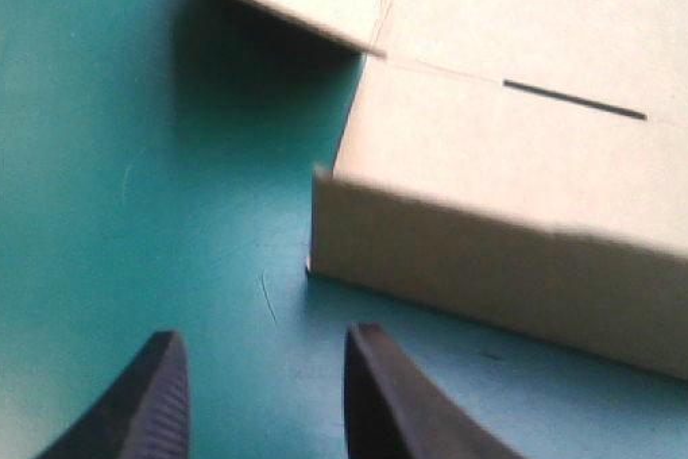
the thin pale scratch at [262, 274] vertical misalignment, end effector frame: Down by 1.8 inches.
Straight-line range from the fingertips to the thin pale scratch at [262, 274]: 5.5 inches.
